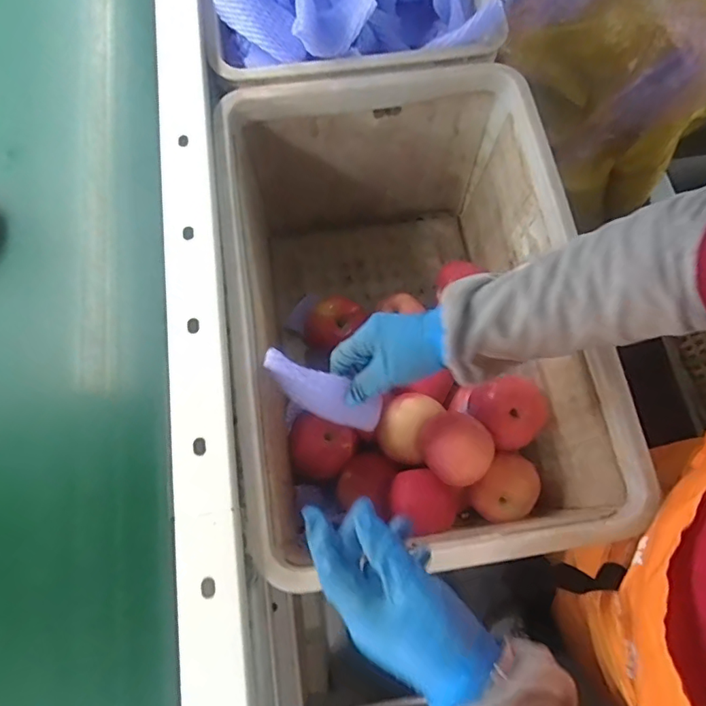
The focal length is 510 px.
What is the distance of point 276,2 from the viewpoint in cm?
61.5

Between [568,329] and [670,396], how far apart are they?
80.8 cm

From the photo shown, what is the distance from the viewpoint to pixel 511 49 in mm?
1106

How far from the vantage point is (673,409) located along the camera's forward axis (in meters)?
1.066

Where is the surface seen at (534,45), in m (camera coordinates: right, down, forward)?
(0.382, -0.645, 1.079)

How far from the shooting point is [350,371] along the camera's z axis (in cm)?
49.8

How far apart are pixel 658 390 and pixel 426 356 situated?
0.825 m

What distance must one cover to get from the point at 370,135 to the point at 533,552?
1.699ft

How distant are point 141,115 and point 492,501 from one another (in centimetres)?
61.1

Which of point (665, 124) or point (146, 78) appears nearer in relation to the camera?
point (146, 78)

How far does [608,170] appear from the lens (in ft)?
3.518

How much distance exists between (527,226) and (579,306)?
0.765 feet

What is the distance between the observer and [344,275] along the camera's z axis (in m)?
0.827

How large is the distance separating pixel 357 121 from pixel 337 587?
0.533m

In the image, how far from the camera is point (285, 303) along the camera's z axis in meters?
0.830

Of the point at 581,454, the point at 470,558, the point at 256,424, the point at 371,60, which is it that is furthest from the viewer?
the point at 371,60

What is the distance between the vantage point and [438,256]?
838 mm

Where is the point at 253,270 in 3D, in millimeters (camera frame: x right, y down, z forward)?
(-109, -91, 564)

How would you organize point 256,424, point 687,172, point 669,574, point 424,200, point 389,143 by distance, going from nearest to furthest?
point 669,574, point 256,424, point 389,143, point 424,200, point 687,172

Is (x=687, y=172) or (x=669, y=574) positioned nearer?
(x=669, y=574)

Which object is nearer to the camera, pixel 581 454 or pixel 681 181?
pixel 581 454

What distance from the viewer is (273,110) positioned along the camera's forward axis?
610 millimetres

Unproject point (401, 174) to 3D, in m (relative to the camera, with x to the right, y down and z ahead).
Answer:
(0.070, -0.258, 0.743)
